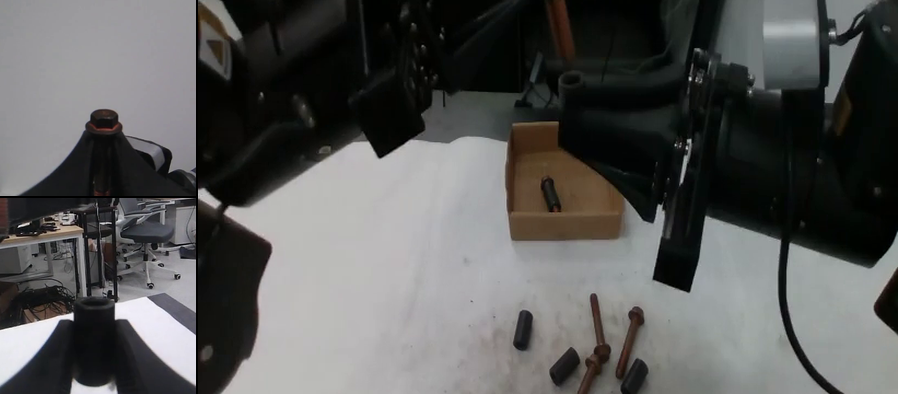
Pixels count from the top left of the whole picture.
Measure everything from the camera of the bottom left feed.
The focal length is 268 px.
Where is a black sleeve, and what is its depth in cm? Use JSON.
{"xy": [94, 338], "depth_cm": 10.6}
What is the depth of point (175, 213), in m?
3.567
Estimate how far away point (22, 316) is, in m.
2.019
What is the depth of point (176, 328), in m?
0.704
